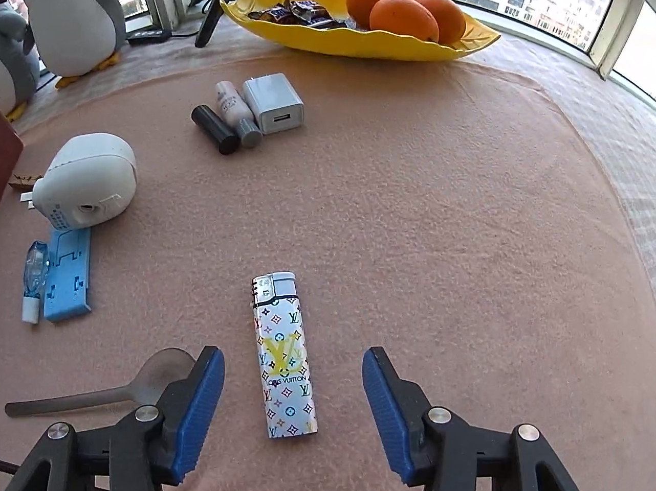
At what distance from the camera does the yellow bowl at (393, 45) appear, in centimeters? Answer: 20.4cm
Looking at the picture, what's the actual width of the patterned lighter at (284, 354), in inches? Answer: 0.9in
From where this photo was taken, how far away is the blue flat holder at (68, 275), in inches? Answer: 6.6in
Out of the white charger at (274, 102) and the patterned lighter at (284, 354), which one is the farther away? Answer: The white charger
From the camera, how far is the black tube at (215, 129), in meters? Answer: 0.200m
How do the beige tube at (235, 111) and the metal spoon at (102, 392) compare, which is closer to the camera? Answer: The metal spoon
